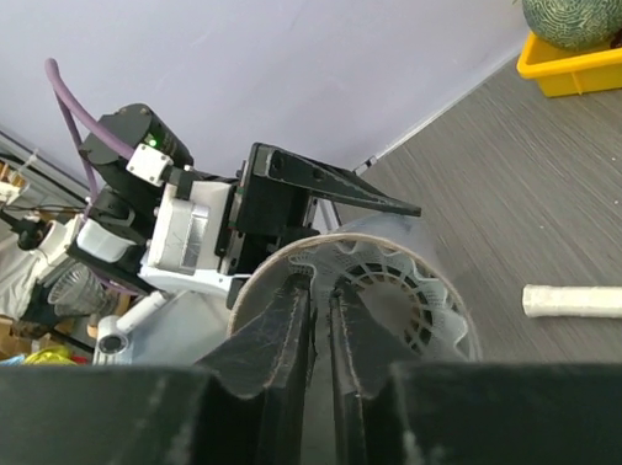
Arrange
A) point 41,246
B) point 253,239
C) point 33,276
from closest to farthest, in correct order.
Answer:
point 253,239
point 41,246
point 33,276

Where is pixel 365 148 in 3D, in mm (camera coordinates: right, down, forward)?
(93, -144, 819)

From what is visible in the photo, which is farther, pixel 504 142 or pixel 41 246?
pixel 41 246

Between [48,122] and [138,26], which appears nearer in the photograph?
[138,26]

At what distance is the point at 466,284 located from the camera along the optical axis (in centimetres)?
52.6

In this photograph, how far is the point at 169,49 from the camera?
2.177 ft

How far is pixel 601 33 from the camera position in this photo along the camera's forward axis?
0.498 meters

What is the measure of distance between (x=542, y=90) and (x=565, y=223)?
193mm

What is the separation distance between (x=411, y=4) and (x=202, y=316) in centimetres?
58.7

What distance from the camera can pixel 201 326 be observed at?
31.73 inches

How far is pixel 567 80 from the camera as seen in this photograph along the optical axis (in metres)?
0.543

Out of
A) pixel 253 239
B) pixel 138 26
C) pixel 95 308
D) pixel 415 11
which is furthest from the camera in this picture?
pixel 95 308

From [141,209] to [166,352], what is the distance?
1.609 ft

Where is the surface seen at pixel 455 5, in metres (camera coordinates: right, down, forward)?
(0.208, -0.328, 0.683)

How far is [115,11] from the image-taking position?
0.620 metres

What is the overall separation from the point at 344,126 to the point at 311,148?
6.6 cm

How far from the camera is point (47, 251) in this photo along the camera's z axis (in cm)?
133.3

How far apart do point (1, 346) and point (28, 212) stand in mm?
2825

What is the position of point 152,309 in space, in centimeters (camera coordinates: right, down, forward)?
(-29.2, 14.2, 89.8)

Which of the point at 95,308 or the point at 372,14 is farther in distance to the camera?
the point at 95,308

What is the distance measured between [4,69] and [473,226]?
25.07 inches

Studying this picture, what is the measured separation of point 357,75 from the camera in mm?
731

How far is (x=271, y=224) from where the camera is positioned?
0.344m
